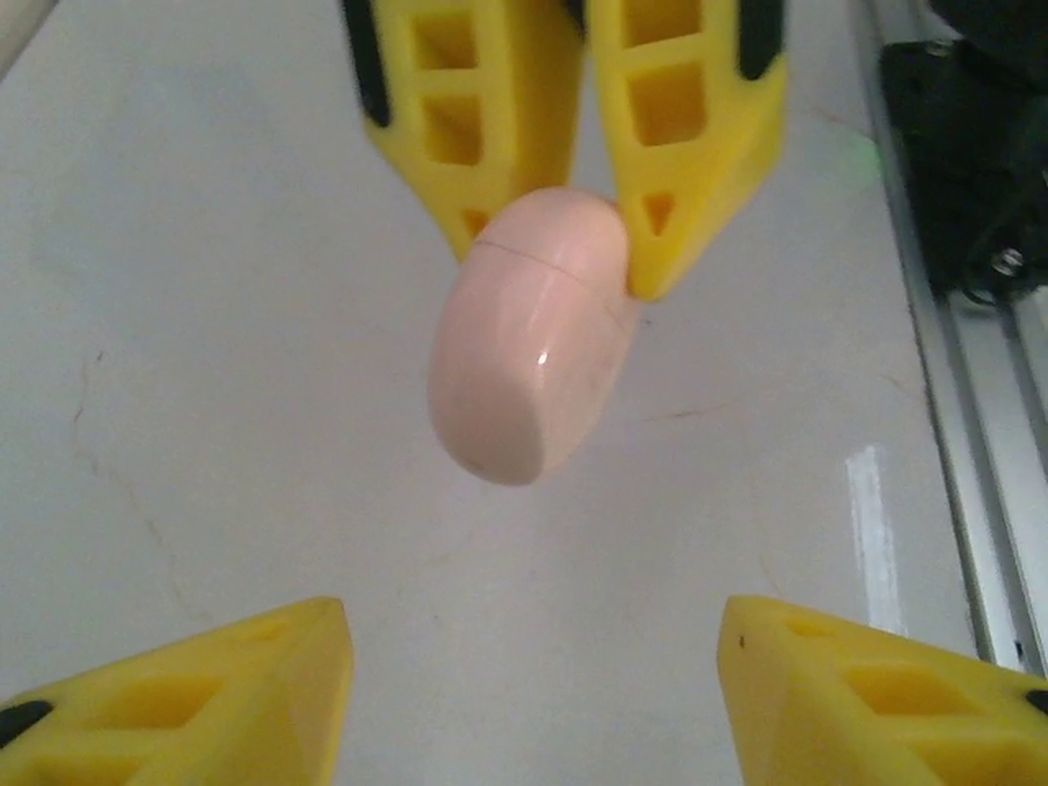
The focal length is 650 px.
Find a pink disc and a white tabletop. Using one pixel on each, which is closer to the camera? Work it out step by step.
Pink disc: at (528, 336), depth ≈ 8.5 cm
White tabletop: at (197, 328), depth ≈ 40.1 cm
Compare the depths: 8.5 < 40.1
Closer: pink disc
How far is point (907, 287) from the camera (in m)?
0.354
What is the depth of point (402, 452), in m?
0.342
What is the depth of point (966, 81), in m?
0.334
